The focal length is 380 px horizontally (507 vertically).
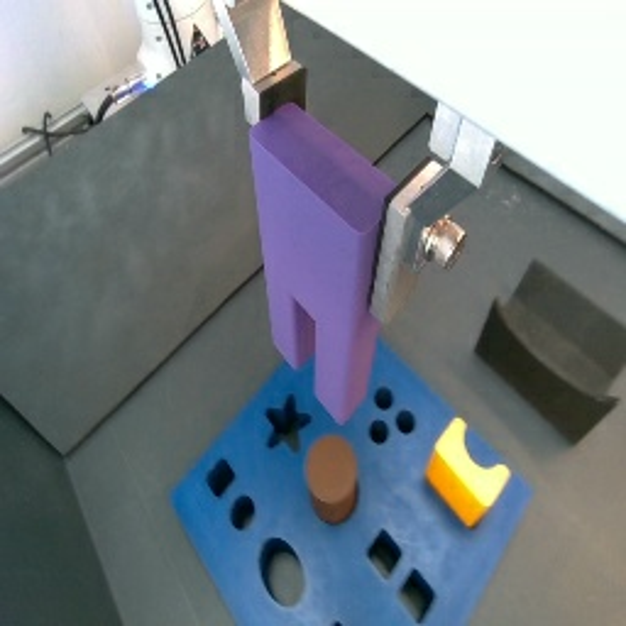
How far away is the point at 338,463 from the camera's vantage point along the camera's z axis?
0.299 m

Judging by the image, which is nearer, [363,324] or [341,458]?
[363,324]

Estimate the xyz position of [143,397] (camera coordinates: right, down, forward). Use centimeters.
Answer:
(-19.4, 7.3, 45.4)

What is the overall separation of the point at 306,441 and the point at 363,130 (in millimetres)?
372

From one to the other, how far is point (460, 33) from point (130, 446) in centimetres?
45.1

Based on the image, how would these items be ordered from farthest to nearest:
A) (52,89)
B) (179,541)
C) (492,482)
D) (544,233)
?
(52,89)
(544,233)
(179,541)
(492,482)

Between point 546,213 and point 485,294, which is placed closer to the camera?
point 485,294

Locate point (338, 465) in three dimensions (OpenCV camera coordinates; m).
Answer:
(0.026, 0.088, 0.298)

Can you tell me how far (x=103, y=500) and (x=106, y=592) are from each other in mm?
72

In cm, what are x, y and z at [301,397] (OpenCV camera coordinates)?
(-0.4, 6.1, 38.1)

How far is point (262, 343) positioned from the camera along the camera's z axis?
1.546ft

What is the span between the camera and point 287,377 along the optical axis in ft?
1.286

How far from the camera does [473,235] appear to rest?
0.515 m

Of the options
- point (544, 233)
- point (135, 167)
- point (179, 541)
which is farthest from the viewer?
point (544, 233)

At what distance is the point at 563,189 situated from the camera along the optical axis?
0.515 meters

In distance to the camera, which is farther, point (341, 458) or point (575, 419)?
point (575, 419)

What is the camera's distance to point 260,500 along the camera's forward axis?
342 mm

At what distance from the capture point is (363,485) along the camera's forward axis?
339 millimetres

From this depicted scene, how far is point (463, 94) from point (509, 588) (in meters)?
0.373

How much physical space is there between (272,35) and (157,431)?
38.1 cm

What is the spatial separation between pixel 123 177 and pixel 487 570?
1.527 ft

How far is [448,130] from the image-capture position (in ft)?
0.325

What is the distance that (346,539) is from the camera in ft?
1.053
